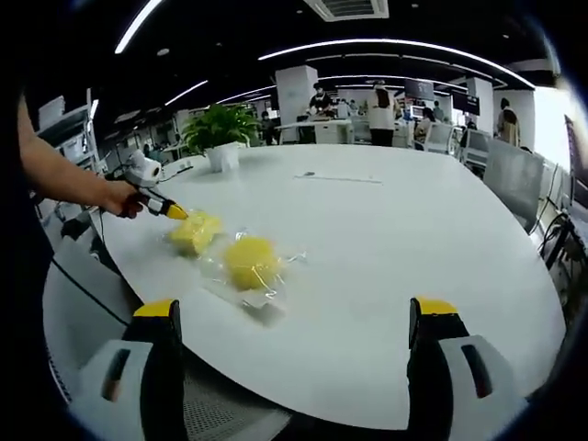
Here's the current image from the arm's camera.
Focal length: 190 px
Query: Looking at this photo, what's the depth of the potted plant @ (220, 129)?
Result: 71.9 cm.
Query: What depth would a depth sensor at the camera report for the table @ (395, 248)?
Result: 28.7 cm.
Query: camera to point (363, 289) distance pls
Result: 23.1 cm.
